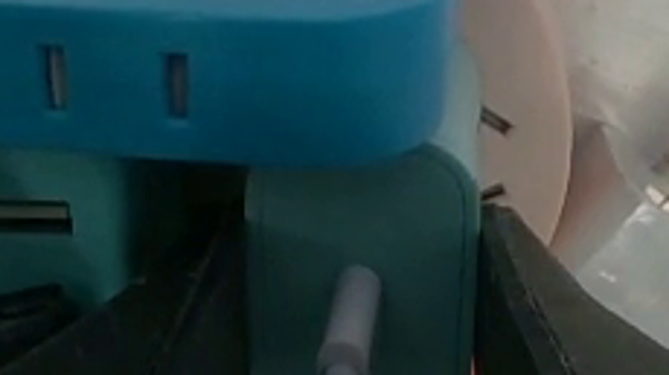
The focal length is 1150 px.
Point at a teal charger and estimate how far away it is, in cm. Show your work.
Location: (397, 216)
Edge pixels: (248, 245), (475, 245)
Size in pixels = 475 - 248 = 227 px
Physical size ≈ 2.6 cm
Distance from the camera = focal length · physical size / size in pixels = 1150 · 2.6 / 227 = 13.2 cm
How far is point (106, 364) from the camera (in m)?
0.092
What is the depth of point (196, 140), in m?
0.115
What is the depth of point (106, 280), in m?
0.133
